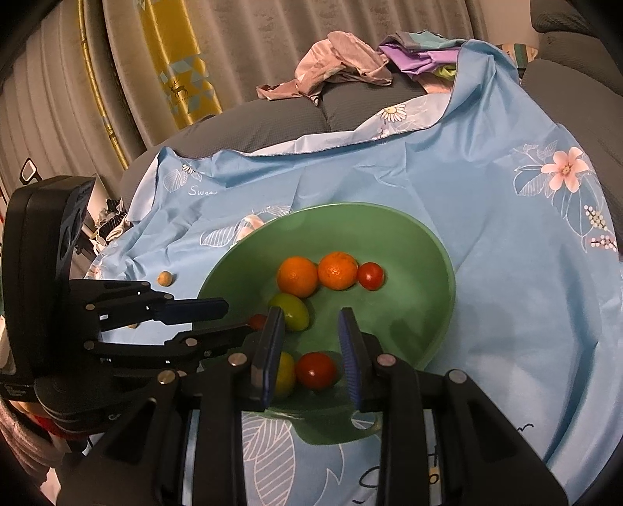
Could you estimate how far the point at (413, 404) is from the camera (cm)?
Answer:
5.4 cm.
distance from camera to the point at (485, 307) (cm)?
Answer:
18.9 cm.
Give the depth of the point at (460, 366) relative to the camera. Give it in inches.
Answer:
6.1 in.
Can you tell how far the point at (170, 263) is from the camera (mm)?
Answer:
389 mm.
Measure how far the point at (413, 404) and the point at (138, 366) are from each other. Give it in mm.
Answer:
119 mm.
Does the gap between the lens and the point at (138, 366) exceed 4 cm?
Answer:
Yes.
